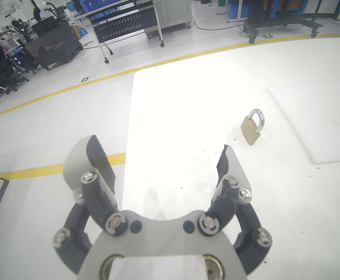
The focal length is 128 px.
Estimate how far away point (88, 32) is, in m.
4.454
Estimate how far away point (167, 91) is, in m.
0.351
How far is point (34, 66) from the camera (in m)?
2.908
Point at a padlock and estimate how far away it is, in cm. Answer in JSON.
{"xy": [252, 127], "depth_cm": 21.3}
